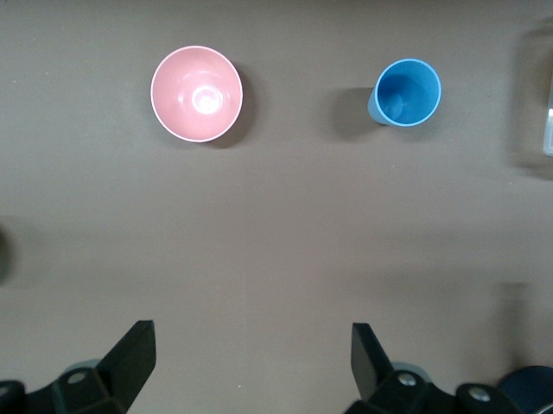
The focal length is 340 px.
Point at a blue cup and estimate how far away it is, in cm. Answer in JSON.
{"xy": [406, 95], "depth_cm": 49.9}
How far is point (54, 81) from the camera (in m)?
0.541
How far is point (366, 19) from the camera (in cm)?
50.4
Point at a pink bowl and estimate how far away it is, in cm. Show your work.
Position in the image: (196, 85)
Endpoints: (163, 60), (229, 127)
Size in pixels = √((229 - 163)² + (127 - 60)²) = 94 px
Real size ≈ 13.4 cm
Distance from the camera = focal length · real size / size in pixels = 340 · 13.4 / 94 = 48.5 cm
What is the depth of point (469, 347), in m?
0.571
